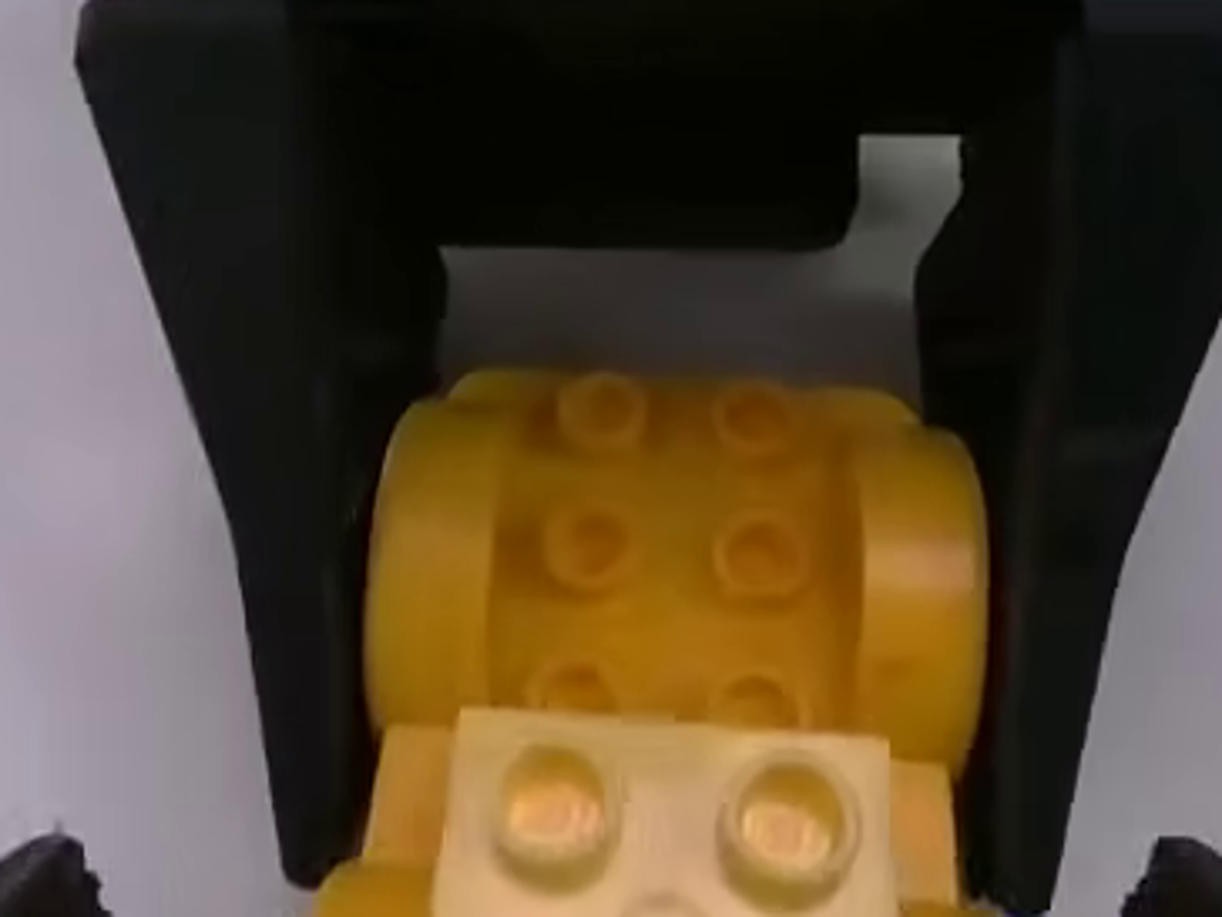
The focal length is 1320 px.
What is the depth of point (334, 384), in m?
0.109
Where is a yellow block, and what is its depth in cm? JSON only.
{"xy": [706, 552], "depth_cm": 11.2}
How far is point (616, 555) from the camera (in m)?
0.112
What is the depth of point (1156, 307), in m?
0.101
